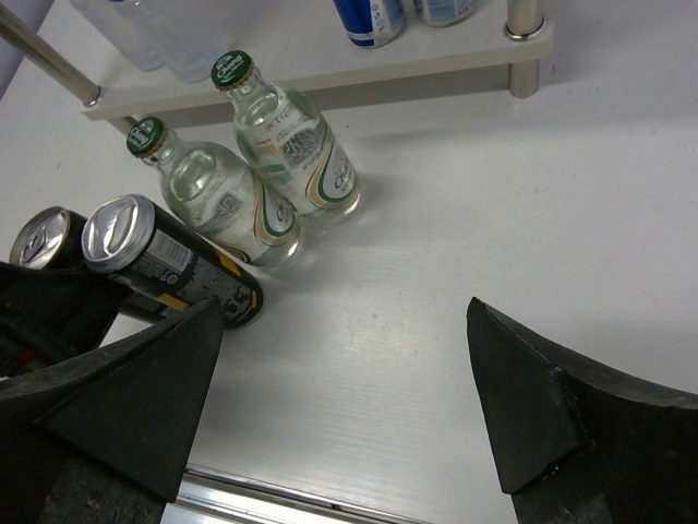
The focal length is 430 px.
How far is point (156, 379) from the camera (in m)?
0.103
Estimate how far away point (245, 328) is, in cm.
38.0
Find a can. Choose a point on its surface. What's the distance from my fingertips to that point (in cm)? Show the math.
Where the fingertips would meet: pixel (342, 312), depth ~ 14.9 cm
Can: pixel (136, 245), depth ~ 25.8 cm
Forward = object depth - fingertip depth = 25.8 - 14.9 = 10.9 cm
Right of the fingertips ~ -12.8 cm
Down from the fingertips ~ -2.7 cm
Total distance = sqrt(forward**2 + right**2 + down**2) = sqrt(10.9**2 + (-12.8)**2 + (-2.7)**2) = 17.0 cm
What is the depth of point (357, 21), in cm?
34.3
